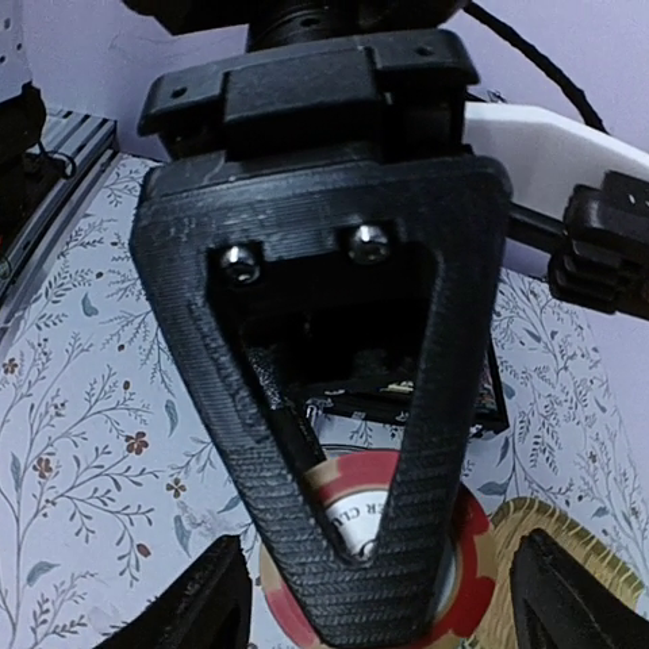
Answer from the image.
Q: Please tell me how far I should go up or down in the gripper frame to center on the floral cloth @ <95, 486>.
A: Down: 136 mm.
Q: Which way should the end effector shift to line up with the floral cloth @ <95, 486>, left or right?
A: left
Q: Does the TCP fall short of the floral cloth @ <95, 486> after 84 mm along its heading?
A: Yep.
